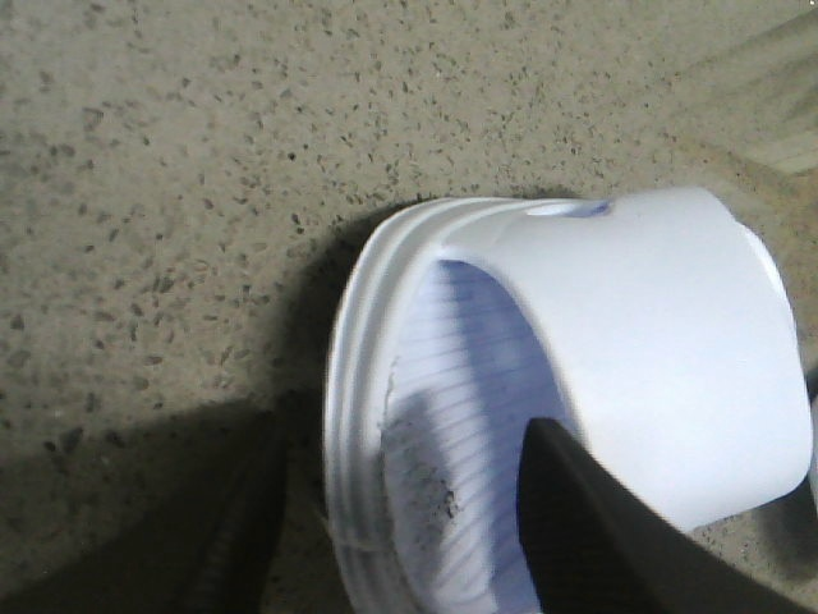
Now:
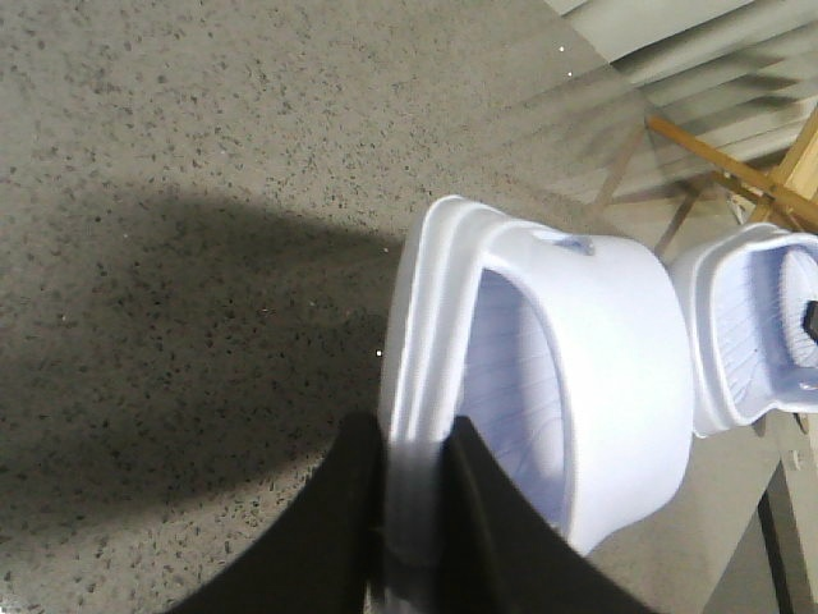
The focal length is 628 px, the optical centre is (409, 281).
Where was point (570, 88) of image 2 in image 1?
[814, 19]
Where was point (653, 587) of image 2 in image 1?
out of view
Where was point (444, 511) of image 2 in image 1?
on the gripper
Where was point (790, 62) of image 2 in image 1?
out of view
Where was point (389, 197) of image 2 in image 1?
[628, 143]
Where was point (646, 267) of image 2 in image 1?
moved
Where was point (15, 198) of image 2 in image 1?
[189, 122]
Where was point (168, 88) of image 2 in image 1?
out of view
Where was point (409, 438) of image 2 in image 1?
moved
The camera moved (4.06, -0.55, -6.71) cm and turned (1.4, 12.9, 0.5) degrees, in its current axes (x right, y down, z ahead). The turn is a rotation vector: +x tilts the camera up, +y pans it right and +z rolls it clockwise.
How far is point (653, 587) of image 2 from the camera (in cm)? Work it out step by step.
Match in image 1: out of view, so can't triangulate
Estimated depth ≈ 55.0 cm
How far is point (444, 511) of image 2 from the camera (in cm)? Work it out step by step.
Match in image 1: it moves with the camera, so can't triangulate
Estimated depth ≈ 10.0 cm
